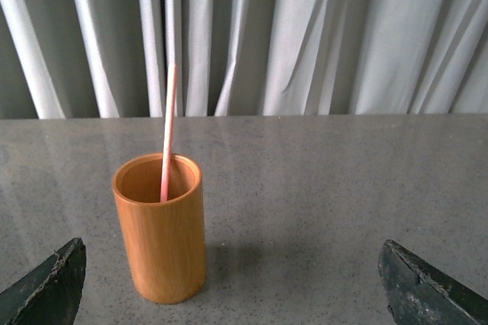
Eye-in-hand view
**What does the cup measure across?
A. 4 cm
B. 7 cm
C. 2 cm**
B. 7 cm

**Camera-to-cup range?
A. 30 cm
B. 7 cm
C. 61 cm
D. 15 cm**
A. 30 cm

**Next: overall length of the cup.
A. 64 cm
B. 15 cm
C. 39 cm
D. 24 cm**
B. 15 cm

